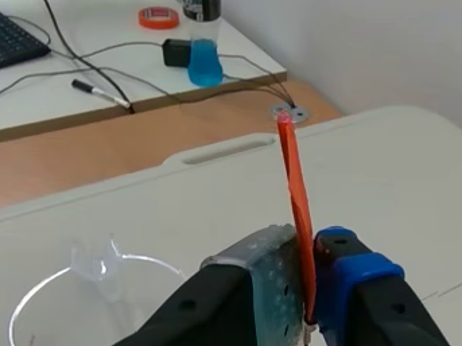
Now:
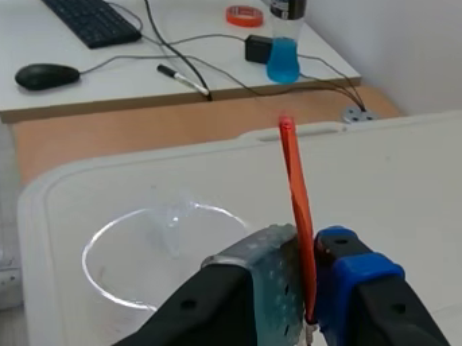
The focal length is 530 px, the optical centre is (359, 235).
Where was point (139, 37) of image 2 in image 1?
[47, 51]
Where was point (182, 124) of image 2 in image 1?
[106, 142]
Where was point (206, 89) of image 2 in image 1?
[127, 101]
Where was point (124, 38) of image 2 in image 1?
[31, 54]
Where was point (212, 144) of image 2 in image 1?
[137, 174]
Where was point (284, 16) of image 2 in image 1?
[200, 18]
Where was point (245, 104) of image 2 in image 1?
[171, 112]
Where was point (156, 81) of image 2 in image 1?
[73, 98]
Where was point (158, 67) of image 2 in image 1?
[72, 83]
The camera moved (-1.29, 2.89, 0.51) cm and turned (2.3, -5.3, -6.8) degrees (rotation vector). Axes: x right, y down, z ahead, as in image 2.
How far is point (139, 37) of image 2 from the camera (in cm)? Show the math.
Match in image 1: (47, 51)
Lens distortion: too large to triangulate
Depth by eye ≈ 112.1 cm
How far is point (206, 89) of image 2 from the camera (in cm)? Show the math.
Match in image 1: (127, 101)
Lens distortion: small
With the camera's turn undone = (127, 101) rotated by (-2.3, 5.3, 6.8) degrees = (200, 105)
Disparity in y = 105 − 89 = 16 px
Pixels from centre = 105 − 235 = -130 px
Depth = (focal length × move down − pixels from centre × move ahead) ÷ disparity = (530 × 2.89 − (-130) × 0.51) ÷ 16 = (1531.7 − (-66.3)) ÷ 16 = 1598 ÷ 16 = 99.9 cm
